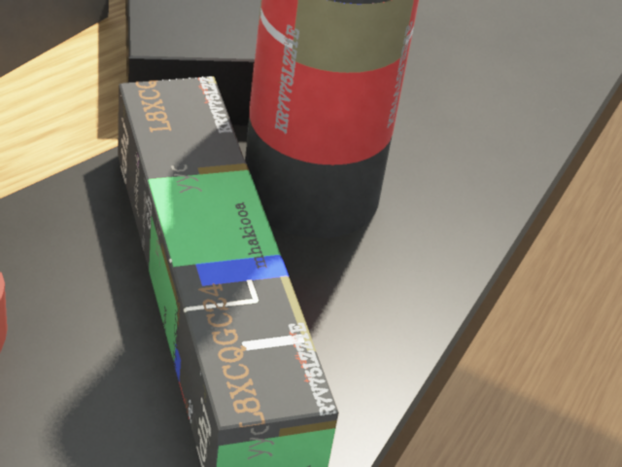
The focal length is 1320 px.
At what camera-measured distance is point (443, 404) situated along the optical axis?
5.358 ft

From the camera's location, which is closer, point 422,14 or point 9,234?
point 9,234

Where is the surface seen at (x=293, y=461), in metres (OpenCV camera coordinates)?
(-0.006, 0.077, 0.446)

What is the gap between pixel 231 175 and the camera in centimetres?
51.6

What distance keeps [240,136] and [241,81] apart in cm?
2.7

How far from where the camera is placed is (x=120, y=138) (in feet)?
1.85

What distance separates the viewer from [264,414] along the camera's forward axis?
429 millimetres

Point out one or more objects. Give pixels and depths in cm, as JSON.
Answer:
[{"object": "box", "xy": [221, 282], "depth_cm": 47.2}]

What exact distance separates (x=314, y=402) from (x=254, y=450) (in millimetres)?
26

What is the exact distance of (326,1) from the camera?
477 millimetres

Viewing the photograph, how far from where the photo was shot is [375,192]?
1.819 ft

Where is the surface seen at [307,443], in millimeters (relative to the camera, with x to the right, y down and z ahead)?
(-1, 70, 441)

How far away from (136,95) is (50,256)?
2.98 inches

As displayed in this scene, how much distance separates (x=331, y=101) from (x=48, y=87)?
166mm

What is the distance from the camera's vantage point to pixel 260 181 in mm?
546

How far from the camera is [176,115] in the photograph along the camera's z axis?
540 millimetres

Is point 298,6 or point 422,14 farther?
point 422,14

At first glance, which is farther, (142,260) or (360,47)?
(142,260)
